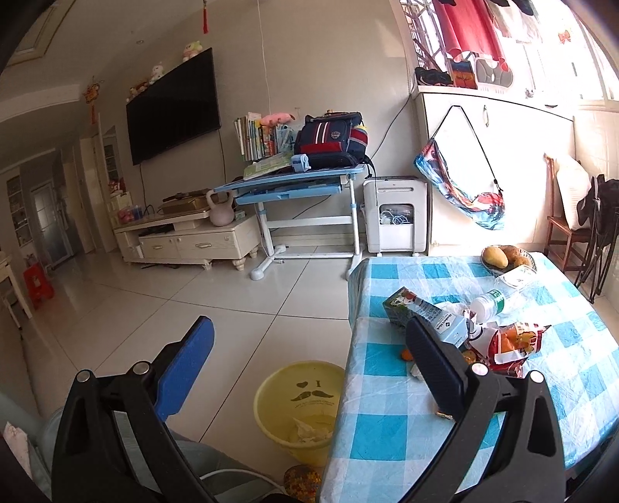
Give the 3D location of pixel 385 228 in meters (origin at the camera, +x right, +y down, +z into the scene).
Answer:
(0.442, -0.132, 1.314)

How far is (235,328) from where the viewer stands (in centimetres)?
101.9

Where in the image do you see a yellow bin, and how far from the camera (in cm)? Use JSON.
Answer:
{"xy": [300, 410], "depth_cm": 54.1}

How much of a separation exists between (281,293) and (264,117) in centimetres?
116.2

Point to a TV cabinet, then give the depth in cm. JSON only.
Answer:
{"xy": [194, 240], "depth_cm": 153.9}

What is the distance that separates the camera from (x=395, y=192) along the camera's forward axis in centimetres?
120.5

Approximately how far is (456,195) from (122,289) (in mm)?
2474

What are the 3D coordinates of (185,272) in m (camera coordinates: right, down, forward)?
(-0.940, 0.163, 1.649)

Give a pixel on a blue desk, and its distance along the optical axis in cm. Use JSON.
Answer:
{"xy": [298, 186], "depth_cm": 116.1}

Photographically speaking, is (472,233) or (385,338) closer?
(385,338)

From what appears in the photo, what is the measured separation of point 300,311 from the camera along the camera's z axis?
107.8 centimetres

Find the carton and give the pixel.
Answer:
(428, 315)

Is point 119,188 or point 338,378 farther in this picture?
point 119,188

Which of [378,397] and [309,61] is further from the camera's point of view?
[309,61]

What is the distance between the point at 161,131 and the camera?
5.264 ft

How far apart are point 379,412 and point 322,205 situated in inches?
56.94

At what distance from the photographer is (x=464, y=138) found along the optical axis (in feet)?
3.151

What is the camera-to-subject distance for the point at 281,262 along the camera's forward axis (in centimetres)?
157.7

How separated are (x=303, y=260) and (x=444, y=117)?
1.220 meters

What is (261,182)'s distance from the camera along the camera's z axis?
1078 mm

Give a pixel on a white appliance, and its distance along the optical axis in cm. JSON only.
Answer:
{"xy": [397, 217], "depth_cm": 128.5}

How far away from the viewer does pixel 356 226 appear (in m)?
1.360
